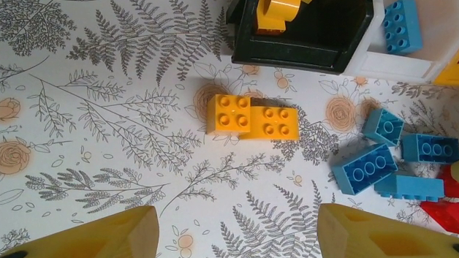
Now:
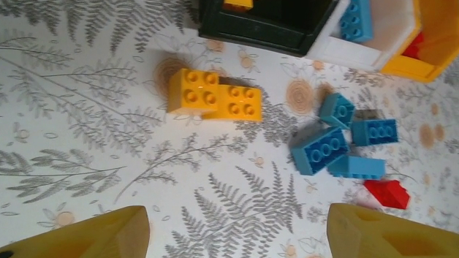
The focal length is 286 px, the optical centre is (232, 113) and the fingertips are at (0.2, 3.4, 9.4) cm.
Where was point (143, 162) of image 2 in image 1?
[185, 180]
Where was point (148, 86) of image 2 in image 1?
[188, 110]
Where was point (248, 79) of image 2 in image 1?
[284, 99]
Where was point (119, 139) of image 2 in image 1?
[164, 159]
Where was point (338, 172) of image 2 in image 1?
[387, 191]
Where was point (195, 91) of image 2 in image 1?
[228, 114]
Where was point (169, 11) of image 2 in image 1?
[207, 41]
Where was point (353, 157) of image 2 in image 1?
[402, 176]
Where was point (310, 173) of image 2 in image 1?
[352, 192]
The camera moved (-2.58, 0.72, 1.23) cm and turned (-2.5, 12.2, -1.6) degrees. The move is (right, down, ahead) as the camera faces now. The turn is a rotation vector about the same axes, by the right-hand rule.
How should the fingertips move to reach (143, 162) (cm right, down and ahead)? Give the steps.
Same point in image 1: (185, 180)
Lens distortion: small
With the camera's turn undone = (185, 180) rotated by (2.5, -12.2, 1.6) degrees = (118, 168)
Disparity in x = 118 - 143 = -25 px
Pixels from centre = 118 - 232 = -114 px
Depth = (focal length × move right - pixels from centre × move ahead) / disparity = (286 × (-2.58) - (-114) × 1.23) / (-25) = (-737.88 - (-140.22)) / (-25) = -597.66 / (-25) = 23.9 cm
Right of the camera = (x - centre x) × depth / focal length = (143 - 232) × 23.9 / 286 = -7.4 cm
Down from the camera = (y - centre y) × depth / focal length = (162 - 113) × 23.9 / 286 = 4.1 cm
From the fingertips = (right, down, depth) - fingertips = (-7.4, 4.1, 23.9) - (0.2, 3.4, 9.4) = (-7.6, 0.7, 14.5) cm
Between the fingers? no
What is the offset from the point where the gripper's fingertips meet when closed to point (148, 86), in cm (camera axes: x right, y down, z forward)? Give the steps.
Same point in image 1: (188, 110)
Lens distortion: small
With the camera's turn undone = (188, 110) rotated by (2.5, -12.2, 1.6) degrees = (123, 95)
Disparity in x = 123 - 148 = -25 px
Pixels from centre = 123 - 232 = -109 px
Depth = (focal length × move right - pixels from centre × move ahead) / disparity = (286 × (-2.58) - (-109) × 1.23) / (-25) = (-737.88 - (-134.07)) / (-25) = -603.81 / (-25) = 24.2 cm
Right of the camera = (x - centre x) × depth / focal length = (148 - 232) × 24.2 / 286 = -7.1 cm
Down from the camera = (y - centre y) × depth / focal length = (86 - 113) × 24.2 / 286 = -2.3 cm
From the fingertips = (right, down, depth) - fingertips = (-7.1, -2.3, 24.2) - (0.2, 3.4, 9.4) = (-7.3, -5.7, 14.8) cm
Between the fingers? no
